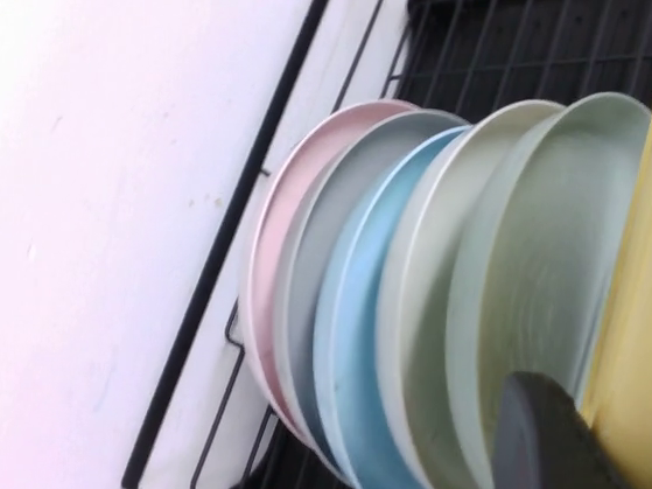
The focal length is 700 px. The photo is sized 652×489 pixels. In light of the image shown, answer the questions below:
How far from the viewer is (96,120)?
37.0 cm

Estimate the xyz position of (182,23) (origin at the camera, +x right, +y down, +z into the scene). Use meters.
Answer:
(-0.082, -0.126, 0.404)

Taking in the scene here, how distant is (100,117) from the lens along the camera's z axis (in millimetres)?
372

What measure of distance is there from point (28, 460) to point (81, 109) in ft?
0.599

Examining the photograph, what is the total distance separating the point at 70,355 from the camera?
1.218 ft

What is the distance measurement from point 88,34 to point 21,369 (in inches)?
6.83

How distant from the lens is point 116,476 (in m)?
0.399

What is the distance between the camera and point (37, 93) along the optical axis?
1.136 feet

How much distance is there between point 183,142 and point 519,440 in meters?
0.345

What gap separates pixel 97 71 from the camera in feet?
1.207

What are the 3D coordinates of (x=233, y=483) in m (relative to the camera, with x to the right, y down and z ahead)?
(-0.061, 0.159, 0.469)

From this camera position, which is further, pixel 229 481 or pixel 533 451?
pixel 229 481

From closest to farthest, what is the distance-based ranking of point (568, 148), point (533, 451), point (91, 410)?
1. point (533, 451)
2. point (568, 148)
3. point (91, 410)

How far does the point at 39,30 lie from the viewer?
342 mm

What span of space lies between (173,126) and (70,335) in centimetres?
13.0

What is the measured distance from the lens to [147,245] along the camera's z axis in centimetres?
40.0

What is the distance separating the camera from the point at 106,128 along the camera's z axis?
0.375 m

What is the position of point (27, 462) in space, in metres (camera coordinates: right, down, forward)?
(-0.153, 0.112, 0.359)

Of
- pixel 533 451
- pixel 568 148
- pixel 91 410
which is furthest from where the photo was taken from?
pixel 91 410

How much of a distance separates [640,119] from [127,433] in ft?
1.019

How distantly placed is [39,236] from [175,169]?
89 millimetres

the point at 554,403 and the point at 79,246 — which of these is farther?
the point at 79,246
